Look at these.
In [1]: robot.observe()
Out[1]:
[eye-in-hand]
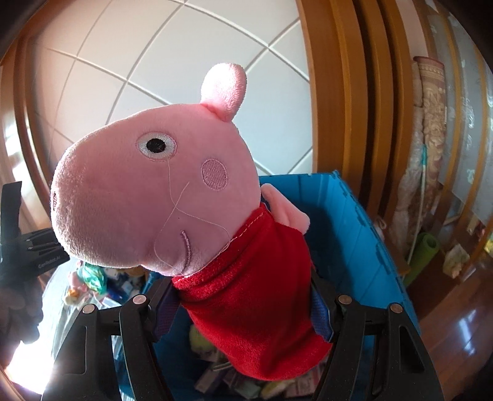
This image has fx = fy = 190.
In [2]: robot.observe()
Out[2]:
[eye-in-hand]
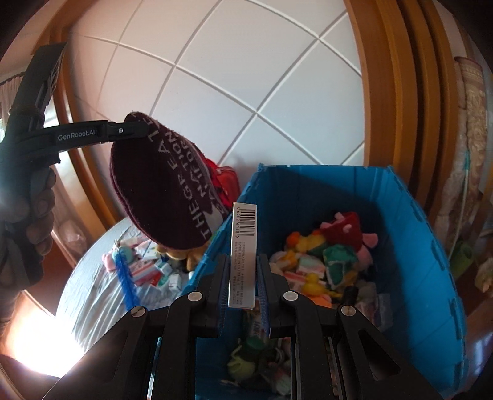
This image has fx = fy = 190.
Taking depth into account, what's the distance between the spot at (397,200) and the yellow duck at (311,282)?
0.282 metres
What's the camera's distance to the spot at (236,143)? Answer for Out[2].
0.768 metres
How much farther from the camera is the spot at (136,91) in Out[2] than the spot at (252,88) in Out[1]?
0.103 metres
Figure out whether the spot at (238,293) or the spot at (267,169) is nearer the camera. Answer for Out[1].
the spot at (238,293)
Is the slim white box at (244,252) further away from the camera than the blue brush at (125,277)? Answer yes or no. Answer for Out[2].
no
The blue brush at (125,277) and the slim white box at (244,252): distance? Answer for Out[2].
0.677 metres
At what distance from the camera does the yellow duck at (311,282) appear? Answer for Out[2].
0.392 metres
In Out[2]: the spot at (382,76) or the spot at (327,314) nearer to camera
the spot at (327,314)
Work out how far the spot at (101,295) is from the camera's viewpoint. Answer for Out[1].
0.530 metres
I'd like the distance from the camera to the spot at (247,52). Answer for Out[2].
0.542 metres
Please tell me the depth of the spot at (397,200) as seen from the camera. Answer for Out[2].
0.335 metres
